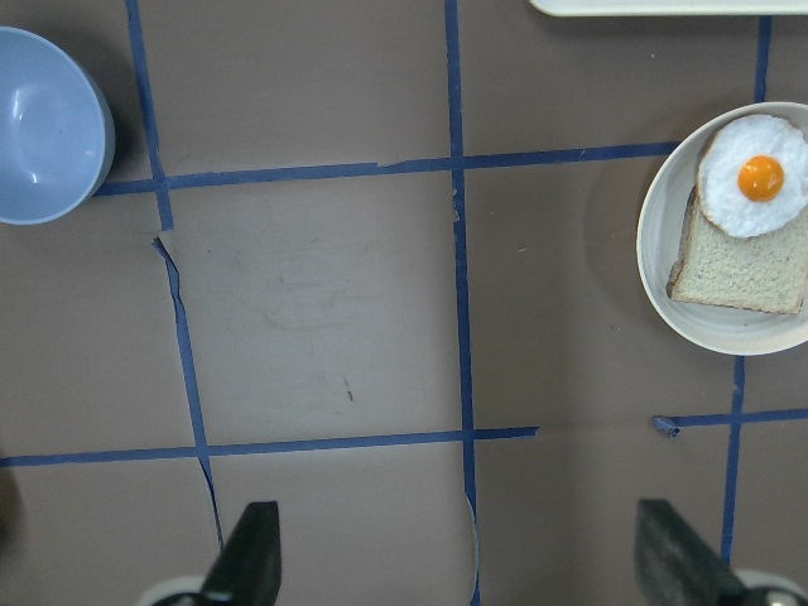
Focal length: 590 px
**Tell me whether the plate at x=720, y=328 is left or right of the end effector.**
Right

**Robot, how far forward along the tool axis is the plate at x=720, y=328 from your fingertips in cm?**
33.1 centimetres

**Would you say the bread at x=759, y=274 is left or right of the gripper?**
Right

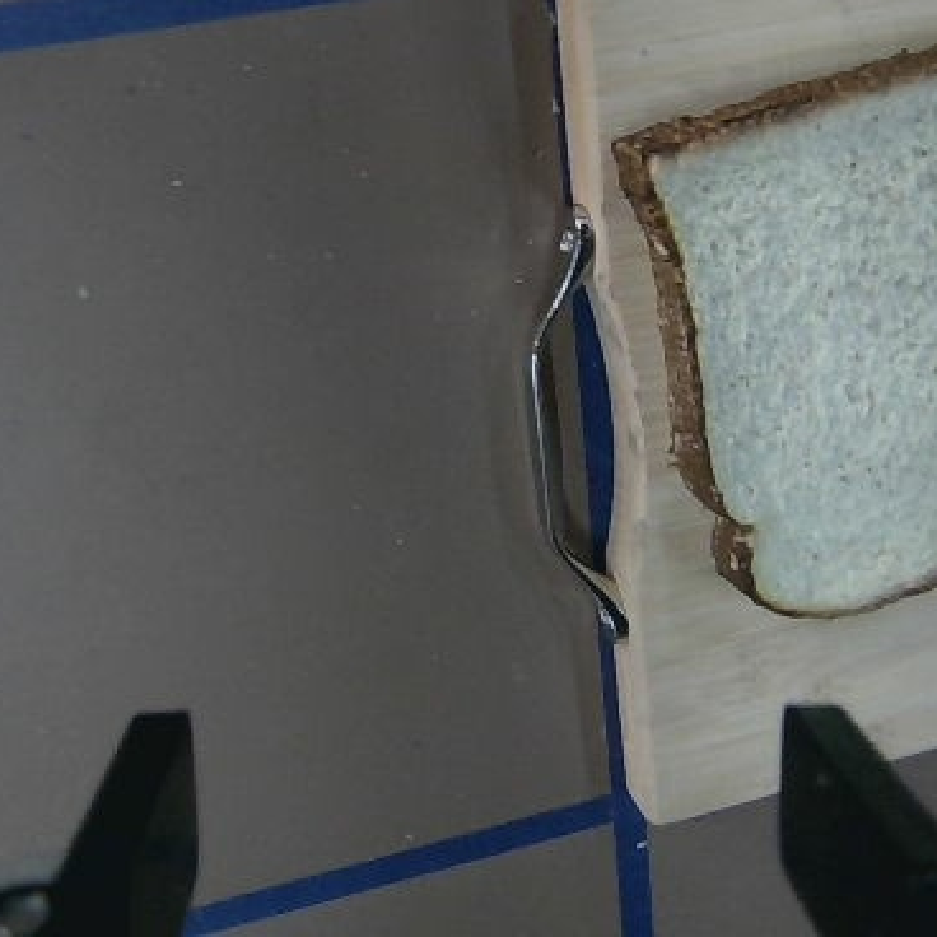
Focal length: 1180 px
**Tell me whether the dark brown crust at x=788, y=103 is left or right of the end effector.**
Right

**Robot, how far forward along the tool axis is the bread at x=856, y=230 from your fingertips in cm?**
12.4 centimetres

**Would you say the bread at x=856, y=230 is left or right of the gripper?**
Right

